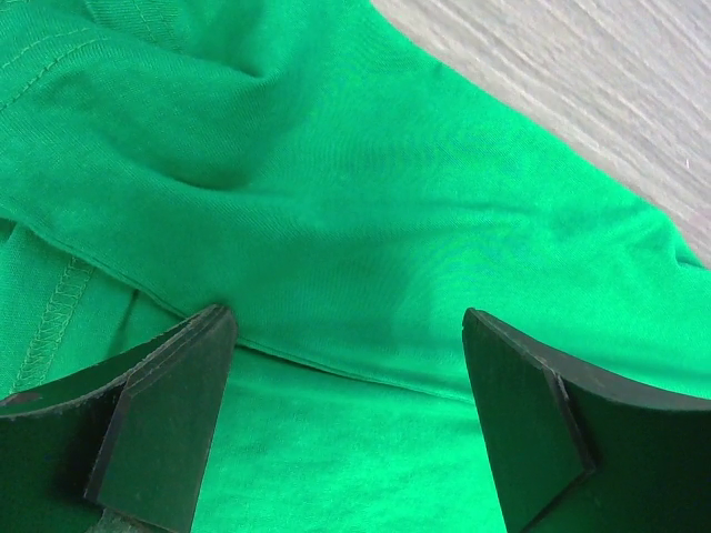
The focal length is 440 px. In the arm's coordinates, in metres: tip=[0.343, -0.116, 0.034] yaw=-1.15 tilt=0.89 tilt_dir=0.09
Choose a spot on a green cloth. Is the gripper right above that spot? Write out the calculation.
Green cloth: pixel (268, 158)
Going straight down, the gripper lands at: (331, 315)
Offset right in the picture ≈ -0.023 m
Offset up in the picture ≈ 0.056 m
Picture right, in the arm's axes = (cos(yaw), sin(yaw)) = (cos(-1.15), sin(-1.15)) = (0.408, -0.913)
Picture up, in the arm's axes = (-sin(yaw), cos(yaw)) = (0.913, 0.408)
Move = offset right × picture right + offset up × picture up = -0.023 × (0.408, -0.913) + 0.056 × (0.913, 0.408) = (0.042, 0.044) m
Target = tip + move = (0.343, -0.116) + (0.042, 0.044) = (0.385, -0.072) m
Distance to move = √(0.042² + 0.044²) = 0.061 m
Lined up (within 0.02 m)? 0.061 ≥ 0.02, so no
